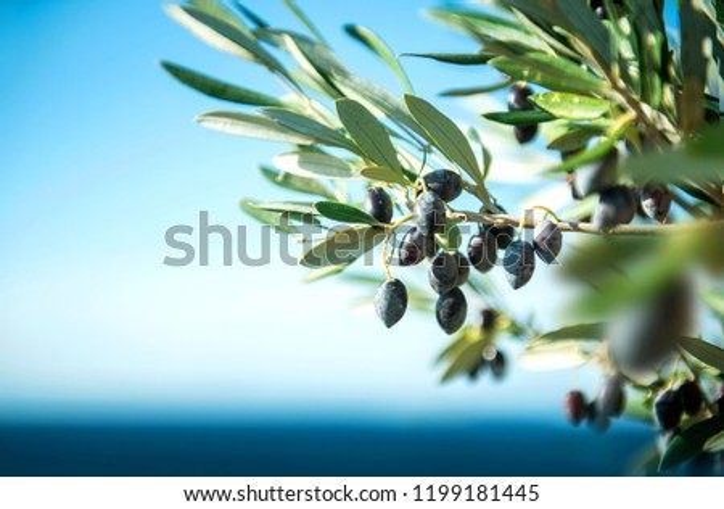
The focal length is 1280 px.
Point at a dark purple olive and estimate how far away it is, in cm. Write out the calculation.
Position in the image: (518, 263)
Edge pixels: (517, 289), (522, 240)
Size in the image = √((522 - 517)² + (289 - 240)²) = 49 px
Actual size ≈ 1.8 cm
Distance from the camera = focal length × actual size / size in the image = 1280 × 1.8 / 49 = 47.0 cm
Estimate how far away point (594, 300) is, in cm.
26.4
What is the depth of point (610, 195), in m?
0.44
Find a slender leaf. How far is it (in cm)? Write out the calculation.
Position in the image: (219, 87)
Edge pixels: (161, 65), (280, 105)
Size in the image = √((280 - 161)² + (105 - 65)²) = 126 px
Actual size ≈ 5.3 cm
Distance from the camera = focal length × actual size / size in the image = 1280 × 5.3 / 126 = 53.8 cm
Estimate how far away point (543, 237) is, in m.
0.46
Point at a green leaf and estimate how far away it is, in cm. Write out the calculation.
Position in the image: (222, 36)
Edge pixels: (166, 5), (290, 78)
Size in the image = √((290 - 166)² + (78 - 5)²) = 144 px
Actual size ≈ 5.8 cm
Distance from the camera = focal length × actual size / size in the image = 1280 × 5.8 / 144 = 51.6 cm
